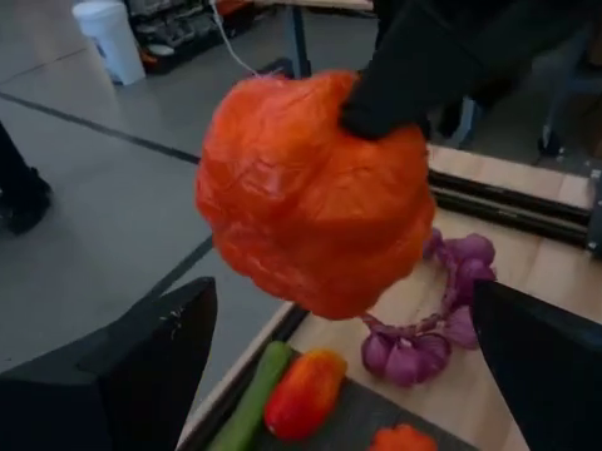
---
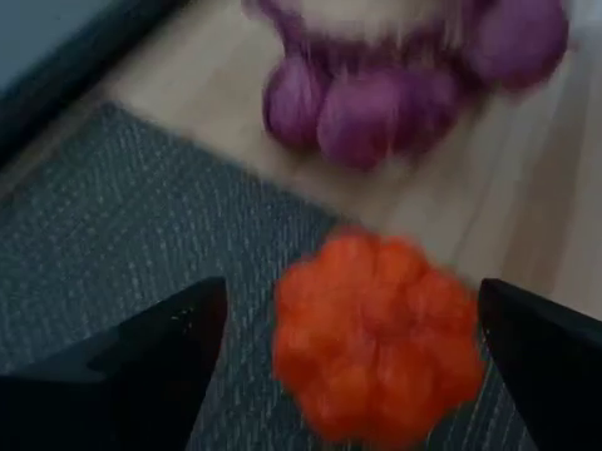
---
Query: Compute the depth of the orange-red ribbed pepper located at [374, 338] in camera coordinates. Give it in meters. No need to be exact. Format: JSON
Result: {"result_m": 0.13}
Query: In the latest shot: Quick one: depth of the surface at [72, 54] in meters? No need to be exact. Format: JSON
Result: {"result_m": 0.25}
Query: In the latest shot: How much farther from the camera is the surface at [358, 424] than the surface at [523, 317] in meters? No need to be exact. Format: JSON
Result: {"result_m": 0.04}
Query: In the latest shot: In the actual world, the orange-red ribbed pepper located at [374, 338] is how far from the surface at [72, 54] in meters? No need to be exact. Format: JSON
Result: {"result_m": 0.24}
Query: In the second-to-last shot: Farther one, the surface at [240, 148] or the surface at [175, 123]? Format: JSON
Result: {"result": "surface at [175, 123]"}
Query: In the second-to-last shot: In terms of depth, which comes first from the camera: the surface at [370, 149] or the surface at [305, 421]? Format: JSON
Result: {"result": "surface at [370, 149]"}
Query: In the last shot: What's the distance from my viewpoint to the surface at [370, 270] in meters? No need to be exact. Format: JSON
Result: {"result_m": 0.14}
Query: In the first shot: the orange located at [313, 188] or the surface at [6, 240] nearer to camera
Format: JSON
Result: {"result": "orange located at [313, 188]"}
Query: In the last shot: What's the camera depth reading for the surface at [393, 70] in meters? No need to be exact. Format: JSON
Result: {"result_m": 0.18}
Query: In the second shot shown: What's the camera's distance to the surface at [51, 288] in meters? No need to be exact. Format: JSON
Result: {"result_m": 0.19}
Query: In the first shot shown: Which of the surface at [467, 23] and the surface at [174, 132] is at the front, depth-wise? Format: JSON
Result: {"result": "surface at [467, 23]"}
